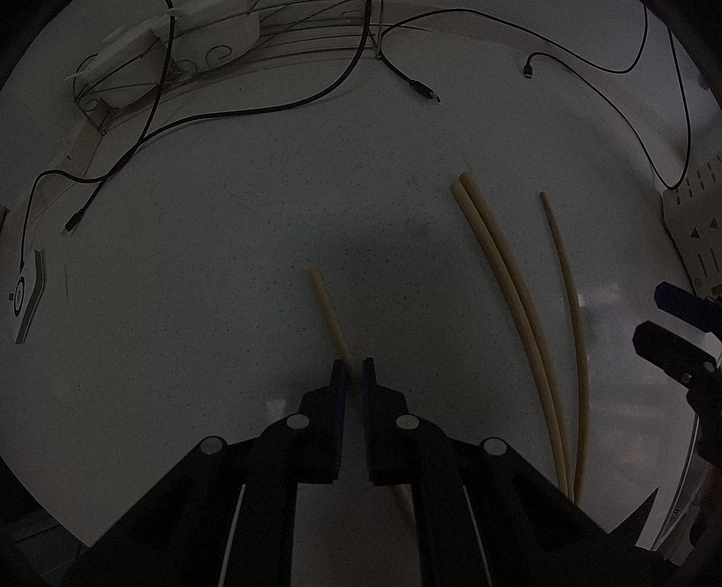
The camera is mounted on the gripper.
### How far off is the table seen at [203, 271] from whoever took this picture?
around 13.9 cm

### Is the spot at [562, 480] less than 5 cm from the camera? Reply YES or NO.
NO

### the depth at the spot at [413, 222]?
around 14.5 cm

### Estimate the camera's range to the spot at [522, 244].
around 14.5 cm

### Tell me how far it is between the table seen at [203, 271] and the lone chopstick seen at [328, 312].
around 7.6 cm

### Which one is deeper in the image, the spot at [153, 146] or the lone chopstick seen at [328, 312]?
the spot at [153, 146]

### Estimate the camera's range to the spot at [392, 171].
around 15.1 cm

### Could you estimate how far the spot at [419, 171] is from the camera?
around 15.2 cm

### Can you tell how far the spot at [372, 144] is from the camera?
around 15.5 cm

